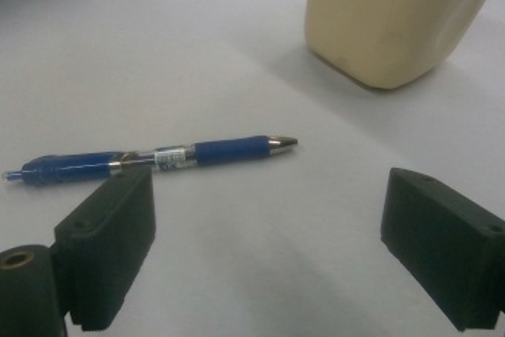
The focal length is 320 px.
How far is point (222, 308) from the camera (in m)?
0.125
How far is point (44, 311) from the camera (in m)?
0.048
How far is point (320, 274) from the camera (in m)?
0.133
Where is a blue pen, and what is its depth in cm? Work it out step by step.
Pixel: (51, 169)
Opposite edges: (3, 175), (297, 140)
Size in the image = √((297 - 3)² + (175 - 140)²) = 296 px
True size ≈ 15.0 cm
Depth = focal length × true size / size in the image = 320 × 15.0 / 296 = 16.2 cm
